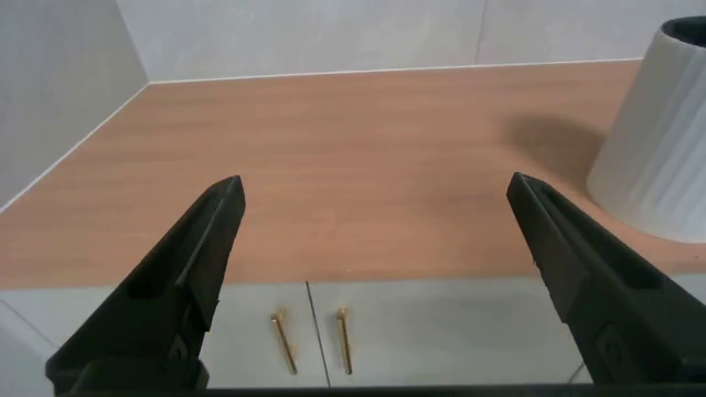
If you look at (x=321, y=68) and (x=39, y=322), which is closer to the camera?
(x=39, y=322)

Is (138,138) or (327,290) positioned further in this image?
(138,138)

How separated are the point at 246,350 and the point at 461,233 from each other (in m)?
0.351

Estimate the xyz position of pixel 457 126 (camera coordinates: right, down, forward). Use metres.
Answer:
(0.183, -0.136, 0.622)

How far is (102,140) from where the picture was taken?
0.641 meters

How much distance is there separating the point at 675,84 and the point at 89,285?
2.084 feet

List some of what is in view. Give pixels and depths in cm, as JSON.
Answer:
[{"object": "holder", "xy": [656, 131], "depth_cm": 35.8}]

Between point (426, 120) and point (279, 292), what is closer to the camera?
point (279, 292)

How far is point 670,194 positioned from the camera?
1.226 ft

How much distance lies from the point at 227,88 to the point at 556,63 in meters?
0.759

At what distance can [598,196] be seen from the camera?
443 millimetres

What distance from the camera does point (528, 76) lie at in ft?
2.570

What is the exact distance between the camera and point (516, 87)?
74.2 cm

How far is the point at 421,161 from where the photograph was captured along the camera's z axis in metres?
0.542

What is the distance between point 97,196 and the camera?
510 mm

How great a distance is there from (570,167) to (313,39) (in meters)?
0.578

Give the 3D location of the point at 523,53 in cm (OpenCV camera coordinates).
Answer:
(39.1, -34.5, 80.8)

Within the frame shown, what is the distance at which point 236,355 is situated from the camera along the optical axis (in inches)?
21.14
